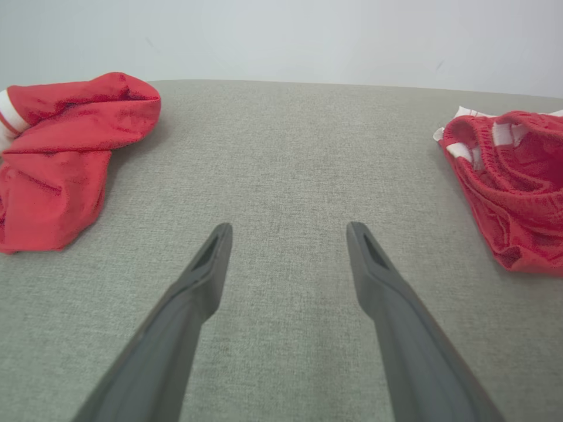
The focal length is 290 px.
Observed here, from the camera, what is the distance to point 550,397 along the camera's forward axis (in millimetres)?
132

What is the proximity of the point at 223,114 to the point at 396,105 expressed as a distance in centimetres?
20.7

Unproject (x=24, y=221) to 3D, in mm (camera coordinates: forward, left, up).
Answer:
(188, 173, -7)

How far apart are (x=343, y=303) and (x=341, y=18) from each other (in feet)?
1.90

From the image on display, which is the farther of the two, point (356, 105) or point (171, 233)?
point (356, 105)

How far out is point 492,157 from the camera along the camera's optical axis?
201mm

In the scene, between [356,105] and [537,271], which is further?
[356,105]

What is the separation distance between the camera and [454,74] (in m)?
0.59

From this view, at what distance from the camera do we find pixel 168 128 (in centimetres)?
30.5

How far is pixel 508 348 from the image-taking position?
0.486ft

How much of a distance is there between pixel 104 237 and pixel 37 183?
0.193ft

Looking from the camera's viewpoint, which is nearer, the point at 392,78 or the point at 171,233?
the point at 171,233

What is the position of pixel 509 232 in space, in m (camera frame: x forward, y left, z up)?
(0.171, -0.142, -0.013)

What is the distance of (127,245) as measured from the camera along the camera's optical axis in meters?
0.20

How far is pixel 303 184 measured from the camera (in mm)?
232

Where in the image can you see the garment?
(555, 187)

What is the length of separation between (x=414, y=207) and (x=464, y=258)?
1.96 inches

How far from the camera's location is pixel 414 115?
325mm
